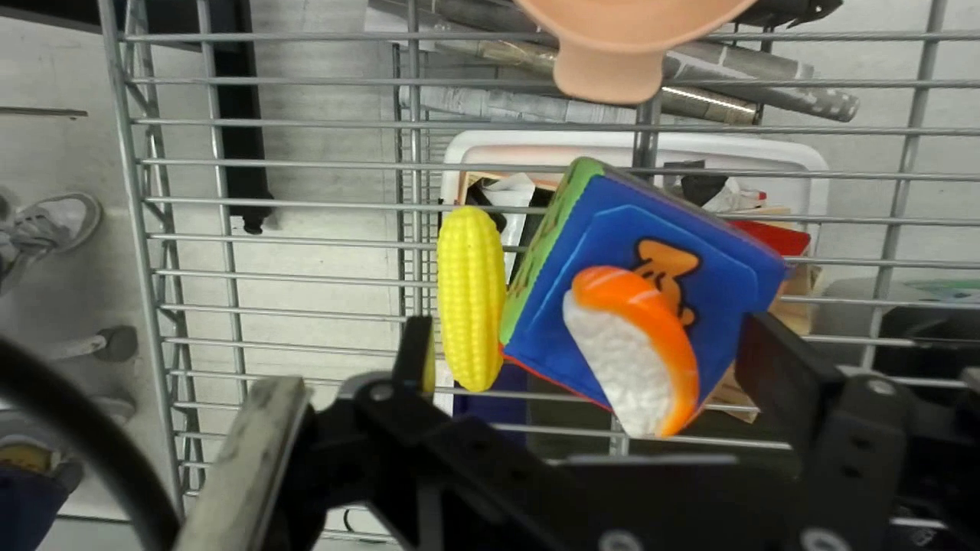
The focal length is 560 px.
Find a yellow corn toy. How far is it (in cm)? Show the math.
Location: (468, 247)
Opposite edges: (469, 206), (473, 391)
Apparent size = √((473 − 469)² + (391 − 206)²) = 185 px
Actual size ≈ 8.8 cm
Depth = focal length × actual size / apparent size = 560 × 8.8 / 185 = 26.6 cm
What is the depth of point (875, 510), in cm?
7.5
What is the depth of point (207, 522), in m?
0.082
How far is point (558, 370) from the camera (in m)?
0.206
